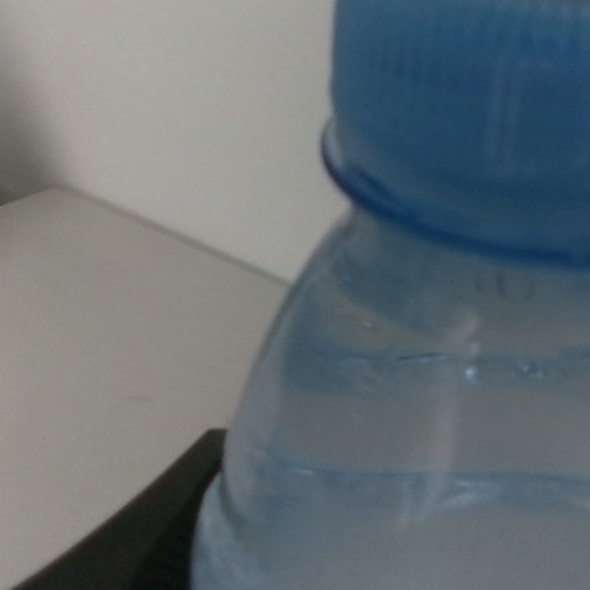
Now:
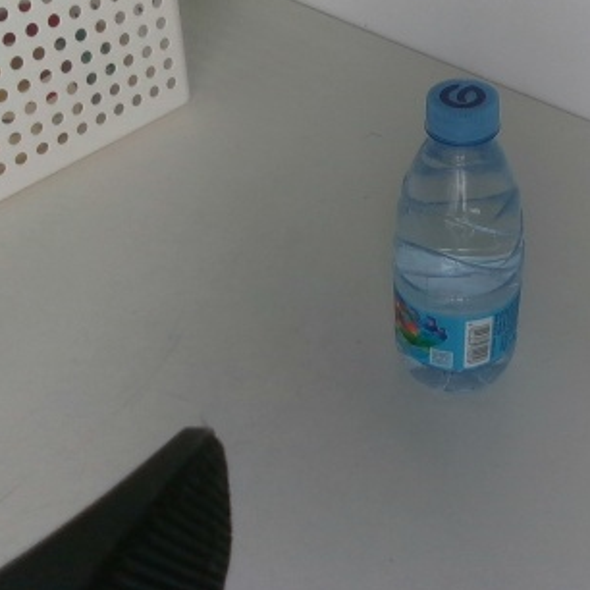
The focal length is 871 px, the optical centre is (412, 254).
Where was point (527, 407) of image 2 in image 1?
out of view
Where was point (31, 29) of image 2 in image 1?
out of view
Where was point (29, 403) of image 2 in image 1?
out of view
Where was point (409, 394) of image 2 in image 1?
out of view
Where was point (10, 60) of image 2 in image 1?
out of view
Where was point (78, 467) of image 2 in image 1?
out of view
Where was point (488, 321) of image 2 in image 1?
out of view
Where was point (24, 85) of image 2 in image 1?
out of view
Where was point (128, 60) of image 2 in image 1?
out of view
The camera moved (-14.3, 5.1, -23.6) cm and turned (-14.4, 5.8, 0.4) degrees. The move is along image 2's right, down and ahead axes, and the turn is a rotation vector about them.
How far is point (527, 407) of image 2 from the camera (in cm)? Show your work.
Same point in image 1: out of view, so can't triangulate
Depth ≈ 46.3 cm
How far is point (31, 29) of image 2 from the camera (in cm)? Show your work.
Same point in image 1: out of view, so can't triangulate
Depth ≈ 53.5 cm
